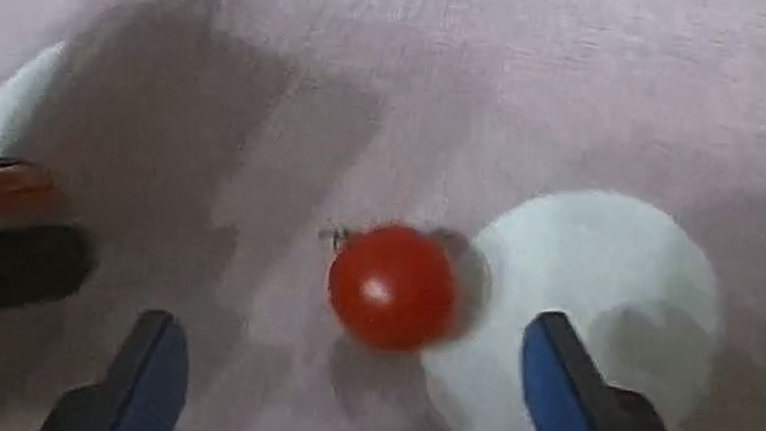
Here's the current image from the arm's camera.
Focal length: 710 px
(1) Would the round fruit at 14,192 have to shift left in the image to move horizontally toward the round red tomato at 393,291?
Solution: No
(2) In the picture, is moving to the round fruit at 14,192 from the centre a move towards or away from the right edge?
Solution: Away from
